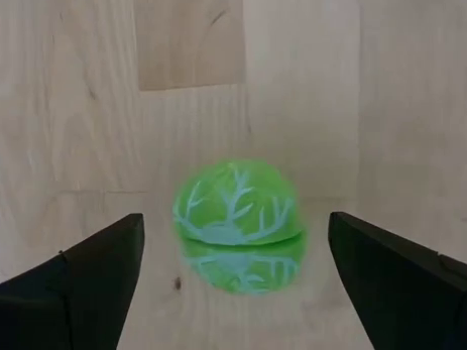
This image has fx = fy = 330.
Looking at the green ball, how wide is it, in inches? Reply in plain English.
Approximately 1.7 in.
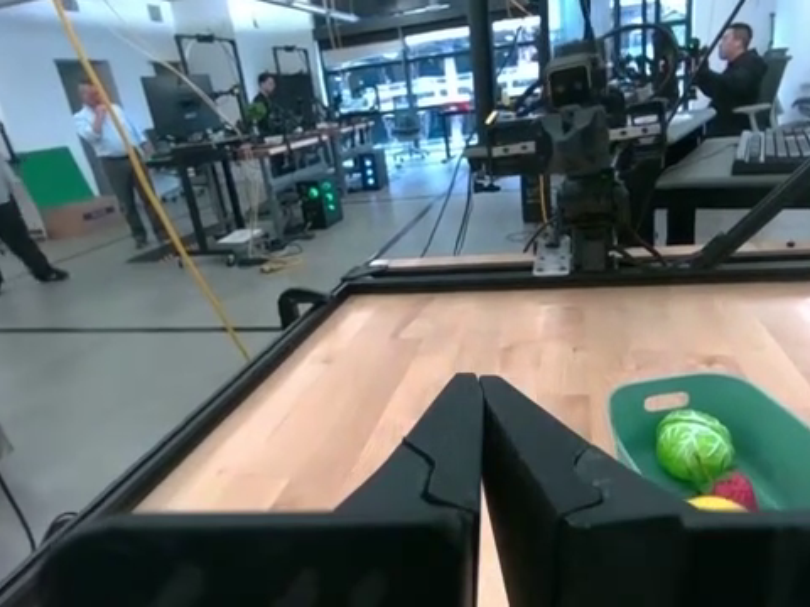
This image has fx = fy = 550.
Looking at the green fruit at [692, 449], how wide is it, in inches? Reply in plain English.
Approximately 2.1 in.
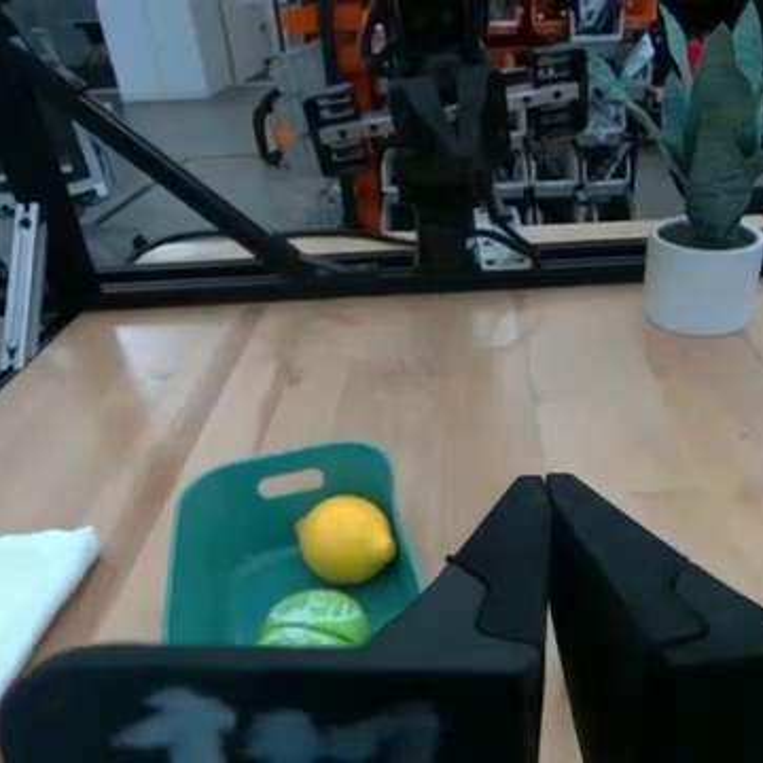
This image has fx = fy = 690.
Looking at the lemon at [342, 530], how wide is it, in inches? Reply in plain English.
Approximately 1.6 in.
